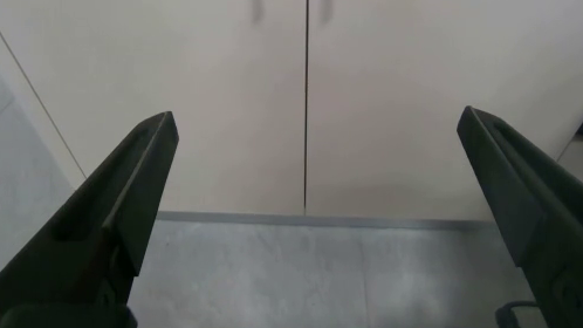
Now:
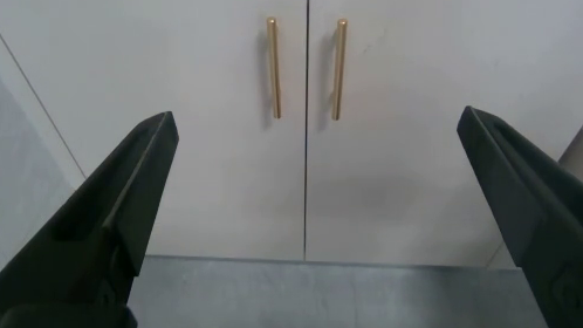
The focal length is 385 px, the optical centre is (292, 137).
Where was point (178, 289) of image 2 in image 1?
[159, 254]
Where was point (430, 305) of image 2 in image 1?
[449, 268]
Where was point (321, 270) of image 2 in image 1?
[323, 231]
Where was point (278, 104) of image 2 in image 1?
out of view
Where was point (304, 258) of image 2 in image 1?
[305, 213]
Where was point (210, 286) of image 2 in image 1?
[196, 250]
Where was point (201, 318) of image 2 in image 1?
[186, 285]
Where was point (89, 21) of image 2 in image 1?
out of view
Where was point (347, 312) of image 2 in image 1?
[354, 277]
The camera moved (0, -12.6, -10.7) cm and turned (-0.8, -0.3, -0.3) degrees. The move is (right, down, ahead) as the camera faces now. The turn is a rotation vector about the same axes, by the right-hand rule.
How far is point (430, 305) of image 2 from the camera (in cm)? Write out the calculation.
In image 1: (449, 268)
Lens distortion: small
With the camera's turn undone = (449, 268) rotated by (0.8, 0.3, 0.3) degrees = (450, 263)
Disparity in y = 263 − 305 = -42 px
Pixels from centre = 263 − 137 = 126 px
Depth = (focal length × move down − pixels from centre × move ahead) ÷ disparity = (385 × (-12.6) − 126 × (-10.7)) ÷ (-42) = (-4851 − (-1348.2)) ÷ (-42) = -3502.8 ÷ (-42) = 83.4 cm
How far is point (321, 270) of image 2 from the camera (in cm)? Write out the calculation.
In image 1: (323, 231)
Lens distortion: small
With the camera's turn undone = (323, 231) rotated by (0.8, 0.3, 0.3) degrees = (324, 226)
Disparity in y = 226 − 270 = -44 px
Pixels from centre = 226 − 137 = 89 px
Depth = (focal length × move down − pixels from centre × move ahead) ÷ disparity = (385 × (-12.6) − 89 × (-10.7)) ÷ (-44) = (-4851 − (-952.3)) ÷ (-44) = -3898.7 ÷ (-44) = 88.6 cm
